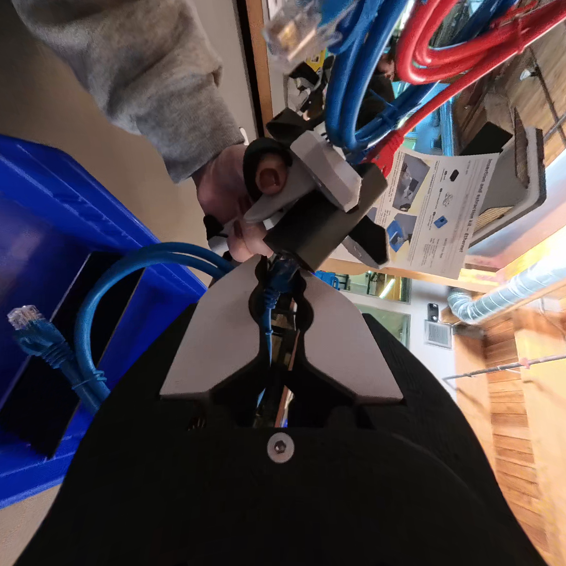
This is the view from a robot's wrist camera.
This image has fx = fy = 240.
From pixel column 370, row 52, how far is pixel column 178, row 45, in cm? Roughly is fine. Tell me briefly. ~16 centimeters
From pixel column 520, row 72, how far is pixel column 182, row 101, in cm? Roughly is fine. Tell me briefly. ~648 centimeters
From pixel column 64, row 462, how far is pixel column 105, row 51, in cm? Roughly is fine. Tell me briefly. ~32 centimeters
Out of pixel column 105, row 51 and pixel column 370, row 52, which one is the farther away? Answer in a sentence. I think pixel column 105, row 51.
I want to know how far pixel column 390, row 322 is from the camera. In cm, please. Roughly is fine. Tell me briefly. Depth: 413 centimeters.
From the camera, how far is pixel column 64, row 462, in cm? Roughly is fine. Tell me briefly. 21 centimeters or so.
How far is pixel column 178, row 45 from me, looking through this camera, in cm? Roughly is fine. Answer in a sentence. It's about 16 centimeters away.
